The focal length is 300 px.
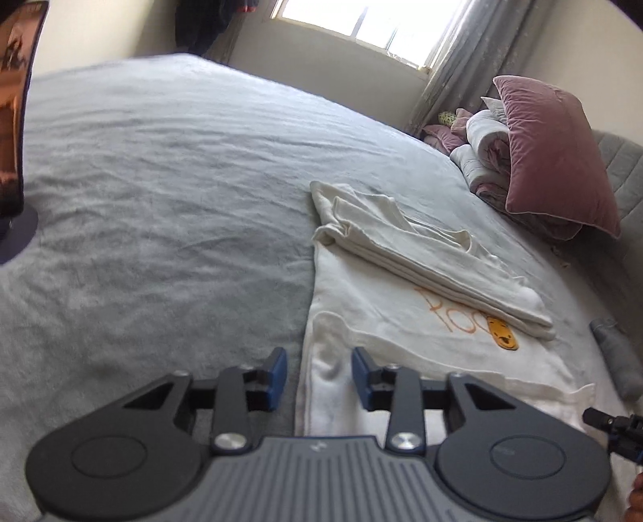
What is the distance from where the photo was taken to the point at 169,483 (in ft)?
0.142

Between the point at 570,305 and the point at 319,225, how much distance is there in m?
0.584

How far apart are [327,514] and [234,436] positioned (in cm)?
3.0

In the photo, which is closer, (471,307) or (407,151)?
(471,307)

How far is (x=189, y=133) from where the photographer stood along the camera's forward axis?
14.45 inches

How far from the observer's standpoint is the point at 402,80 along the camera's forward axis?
190.2 centimetres

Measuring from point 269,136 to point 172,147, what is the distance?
195 mm

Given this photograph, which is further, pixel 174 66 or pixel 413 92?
pixel 413 92

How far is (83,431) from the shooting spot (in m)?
0.050

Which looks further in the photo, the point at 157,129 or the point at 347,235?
the point at 157,129

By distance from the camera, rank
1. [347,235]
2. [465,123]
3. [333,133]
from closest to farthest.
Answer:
[347,235] → [333,133] → [465,123]

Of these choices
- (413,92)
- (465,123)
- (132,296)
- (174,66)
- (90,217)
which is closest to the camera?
(132,296)

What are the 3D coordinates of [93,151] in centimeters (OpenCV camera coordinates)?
(-26.0, -15.2, 24.9)

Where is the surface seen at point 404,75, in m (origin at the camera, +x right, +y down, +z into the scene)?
(0.677, -1.634, 1.878)

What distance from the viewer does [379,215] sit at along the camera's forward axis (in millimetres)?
380

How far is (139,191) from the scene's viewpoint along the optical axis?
0.761 feet

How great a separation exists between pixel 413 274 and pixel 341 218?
0.301 ft

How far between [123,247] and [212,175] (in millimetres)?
157

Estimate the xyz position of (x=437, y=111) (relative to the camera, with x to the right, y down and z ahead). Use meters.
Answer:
(0.895, -1.292, 1.865)

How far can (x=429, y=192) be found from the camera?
0.586 metres

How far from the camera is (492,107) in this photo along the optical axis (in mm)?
948

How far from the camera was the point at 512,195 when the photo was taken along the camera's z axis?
715 millimetres

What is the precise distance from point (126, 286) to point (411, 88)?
249.5cm
